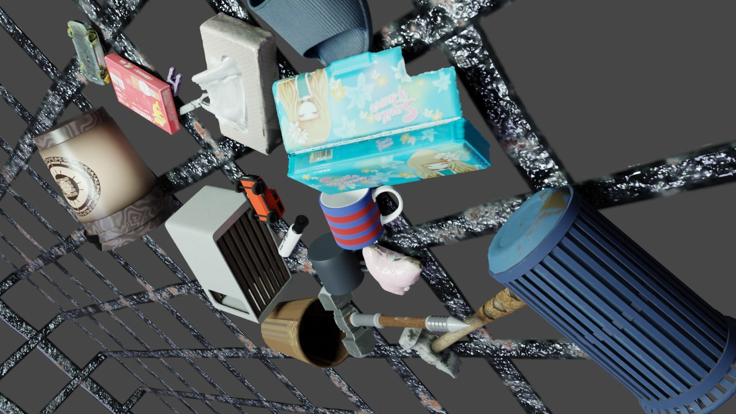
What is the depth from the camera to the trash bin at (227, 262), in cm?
97.1
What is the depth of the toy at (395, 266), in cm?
81.5
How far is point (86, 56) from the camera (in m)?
0.828
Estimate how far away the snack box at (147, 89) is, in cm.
84.6
